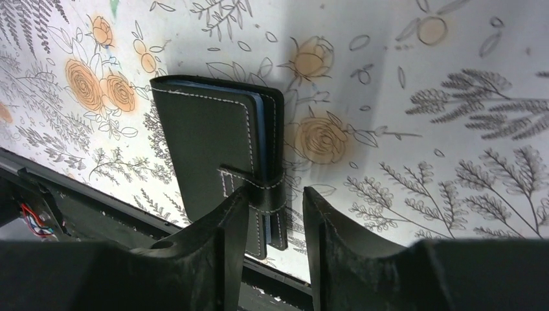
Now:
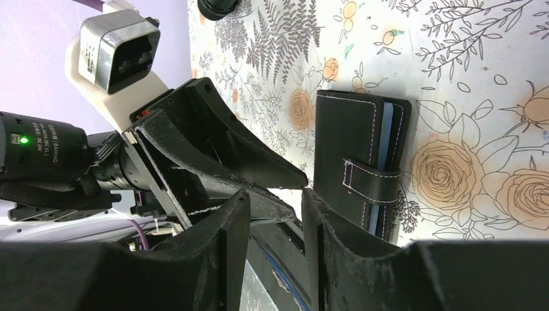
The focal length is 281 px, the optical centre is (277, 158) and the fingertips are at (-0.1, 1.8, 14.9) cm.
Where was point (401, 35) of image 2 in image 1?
out of view
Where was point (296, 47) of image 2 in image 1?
[43, 0]
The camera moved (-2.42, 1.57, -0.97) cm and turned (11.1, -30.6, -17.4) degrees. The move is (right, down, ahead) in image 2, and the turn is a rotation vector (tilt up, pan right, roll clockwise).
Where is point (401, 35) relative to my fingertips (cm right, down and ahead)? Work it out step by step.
Match in image 1: out of view, so can't triangulate
Depth by eye ≈ 16.4 cm
Right of the camera ≈ 7.4 cm
Down from the camera ≈ -7.3 cm
Offset = (right, down, depth) − fingertips = (7.4, -7.3, 16.4) − (-0.1, 1.8, 14.9) = (7.5, -9.1, 1.5) cm
If I closed now, would that point be between the fingertips? no
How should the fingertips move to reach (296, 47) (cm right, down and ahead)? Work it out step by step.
Match in image 1: (43, 0)
Lens distortion: small, but the point shifts too little to triangulate reliably
Depth by eye ≈ 26.0 cm
Right of the camera = (x − centre x) × depth / focal length = (296 − 277) × 26.0 / 281 = 1.8 cm
Down from the camera = (y − centre y) × depth / focal length = (47 − 158) × 26.0 / 281 = -10.3 cm
Offset = (right, down, depth) − fingertips = (1.8, -10.3, 26.0) − (-0.1, 1.8, 14.9) = (1.9, -12.1, 11.1) cm
If I closed now, would that point be between the fingertips? no
